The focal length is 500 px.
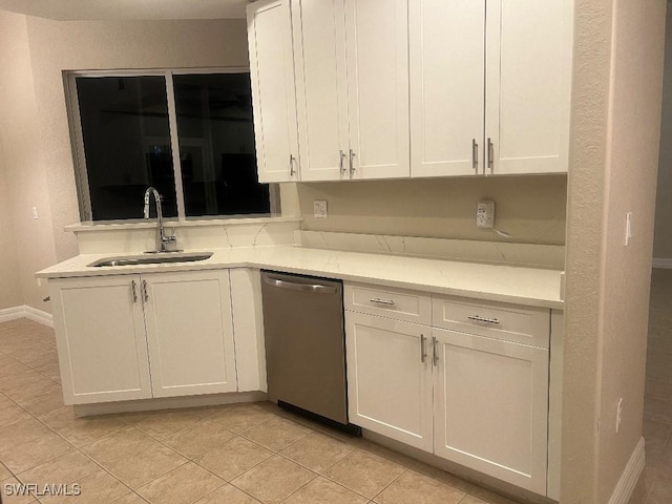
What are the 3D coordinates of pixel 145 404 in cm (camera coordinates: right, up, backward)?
(-112, -90, -296)

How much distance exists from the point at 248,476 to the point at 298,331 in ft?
2.37

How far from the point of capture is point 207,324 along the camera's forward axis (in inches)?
111

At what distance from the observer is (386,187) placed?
9.41ft

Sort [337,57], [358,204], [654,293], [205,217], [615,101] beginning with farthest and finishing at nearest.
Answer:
1. [654,293]
2. [205,217]
3. [358,204]
4. [337,57]
5. [615,101]

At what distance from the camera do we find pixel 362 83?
2459mm

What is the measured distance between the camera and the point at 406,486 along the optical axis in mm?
2146

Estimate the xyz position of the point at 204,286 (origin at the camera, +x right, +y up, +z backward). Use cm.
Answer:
(-73, -19, -277)

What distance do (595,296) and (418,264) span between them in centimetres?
107

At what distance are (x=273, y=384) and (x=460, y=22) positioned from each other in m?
2.06

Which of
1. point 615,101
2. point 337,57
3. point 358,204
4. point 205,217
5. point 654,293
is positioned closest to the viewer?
point 615,101

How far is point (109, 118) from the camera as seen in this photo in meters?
4.25

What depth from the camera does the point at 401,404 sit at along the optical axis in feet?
7.40

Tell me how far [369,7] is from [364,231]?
48.0 inches

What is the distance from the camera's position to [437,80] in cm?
219

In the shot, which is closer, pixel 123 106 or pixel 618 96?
pixel 618 96

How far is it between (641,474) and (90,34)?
14.6 feet

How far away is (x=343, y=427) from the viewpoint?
2574mm

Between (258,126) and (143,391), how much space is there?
1662 mm

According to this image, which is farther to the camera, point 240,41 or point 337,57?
point 240,41

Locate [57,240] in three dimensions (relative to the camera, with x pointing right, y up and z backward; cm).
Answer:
(-234, 9, -420)

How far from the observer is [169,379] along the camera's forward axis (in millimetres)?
2848

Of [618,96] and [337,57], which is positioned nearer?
[618,96]
